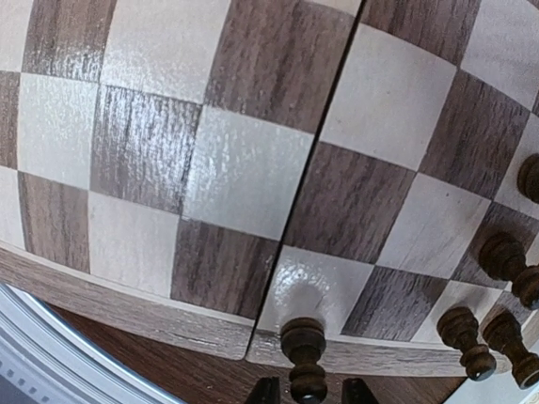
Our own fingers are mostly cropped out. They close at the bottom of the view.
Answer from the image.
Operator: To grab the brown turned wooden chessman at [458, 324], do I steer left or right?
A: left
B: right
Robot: B
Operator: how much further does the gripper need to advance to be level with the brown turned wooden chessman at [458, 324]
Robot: 1.7 cm
